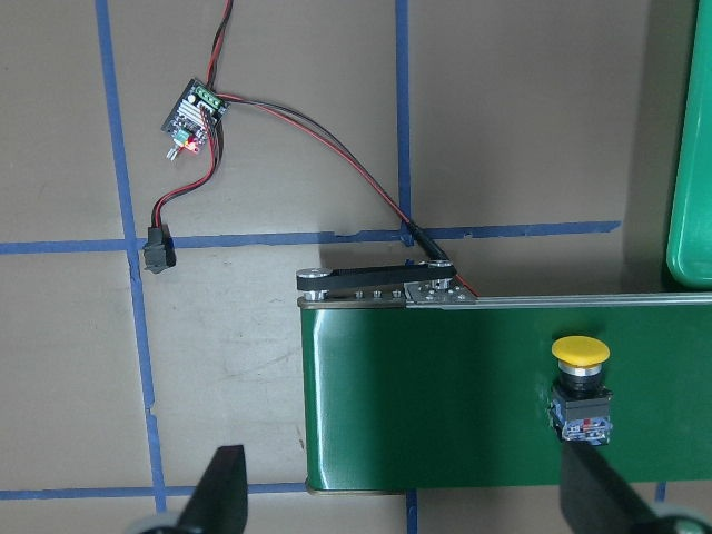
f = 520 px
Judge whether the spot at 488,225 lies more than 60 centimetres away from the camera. no
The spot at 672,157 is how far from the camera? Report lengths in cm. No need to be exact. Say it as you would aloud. forty-four centimetres
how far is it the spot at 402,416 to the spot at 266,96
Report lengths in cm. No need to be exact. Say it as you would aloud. twenty-eight centimetres
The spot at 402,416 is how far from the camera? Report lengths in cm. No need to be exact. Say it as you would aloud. forty centimetres
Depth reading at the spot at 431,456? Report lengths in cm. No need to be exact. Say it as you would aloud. forty centimetres
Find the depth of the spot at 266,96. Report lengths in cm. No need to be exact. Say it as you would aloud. forty-two centimetres
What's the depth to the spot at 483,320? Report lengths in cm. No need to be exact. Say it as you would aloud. thirty-nine centimetres
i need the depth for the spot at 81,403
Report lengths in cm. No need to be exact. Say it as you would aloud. forty-seven centimetres
